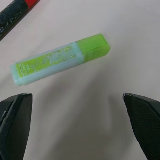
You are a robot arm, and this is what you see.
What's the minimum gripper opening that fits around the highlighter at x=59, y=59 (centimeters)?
approximately 2.4cm

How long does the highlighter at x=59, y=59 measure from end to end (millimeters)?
approximately 102mm

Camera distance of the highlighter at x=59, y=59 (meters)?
approximately 0.137m

